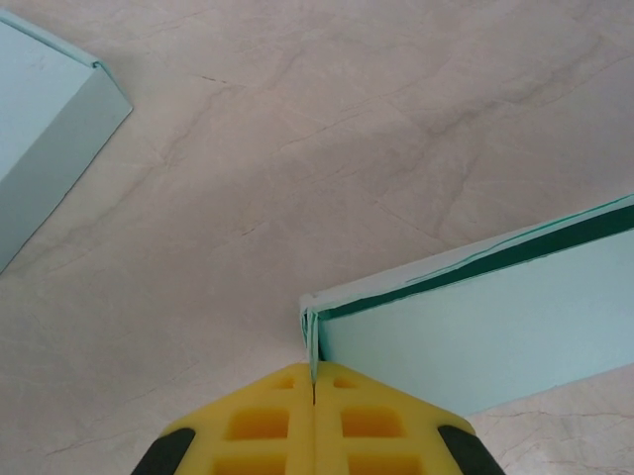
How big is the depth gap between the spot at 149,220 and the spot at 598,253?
About 0.130m.
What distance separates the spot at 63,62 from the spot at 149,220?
About 0.100m.
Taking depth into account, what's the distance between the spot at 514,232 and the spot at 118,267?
About 0.239m.
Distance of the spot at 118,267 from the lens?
About 0.229m.
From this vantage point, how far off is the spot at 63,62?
About 0.220m.
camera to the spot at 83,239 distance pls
About 0.234m.
